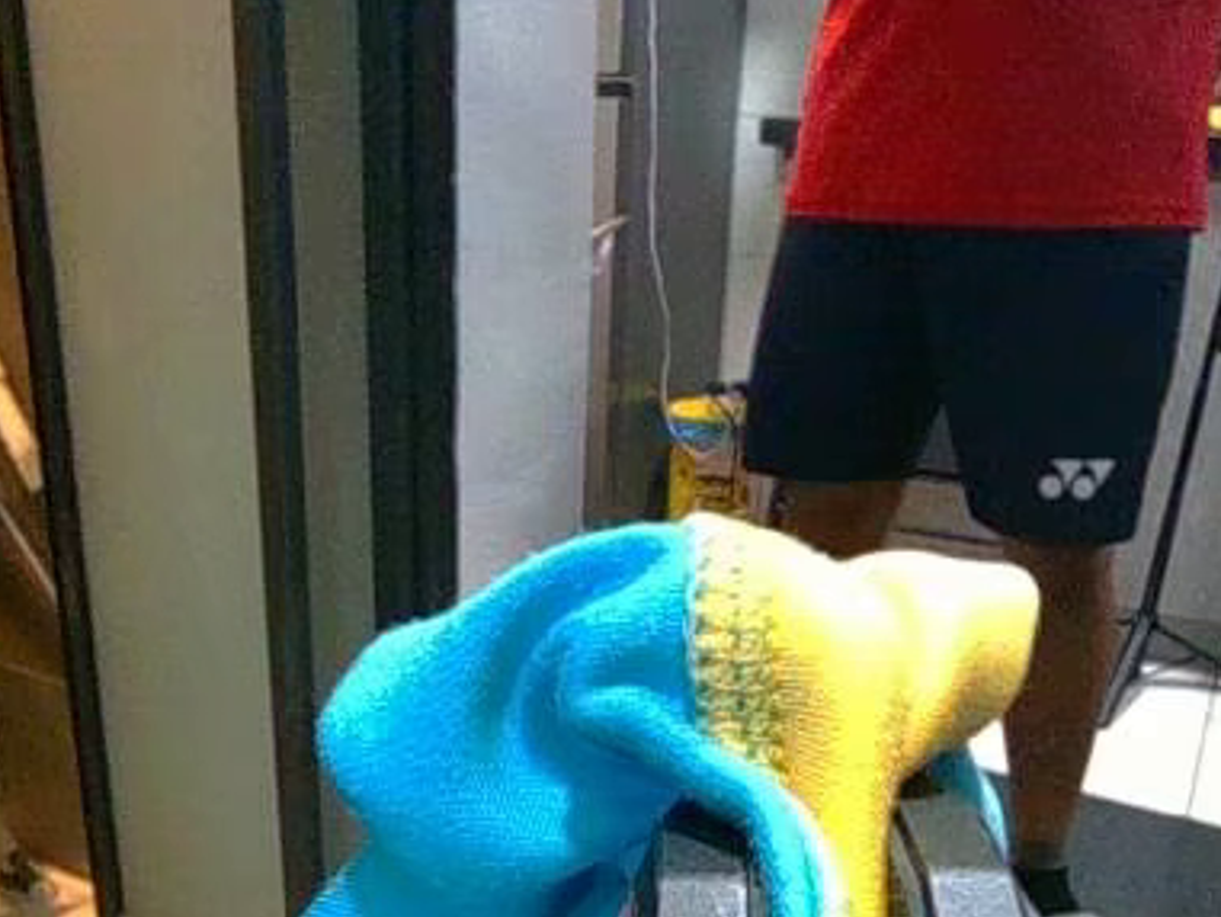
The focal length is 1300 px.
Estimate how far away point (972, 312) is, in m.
1.035
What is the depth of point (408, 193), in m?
0.924
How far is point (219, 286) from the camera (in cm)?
88.8
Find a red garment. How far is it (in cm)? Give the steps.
Location: (1017, 49)
Edges: (824, 22), (1215, 72)
Apparent span = sqrt((1215 - 824)^2 + (72 - 22)^2) = 394 px
Physical span ≈ 30.5 cm
Depth = focal length * physical span / apparent span = 1300 * 30.5 / 394 = 100.6 cm
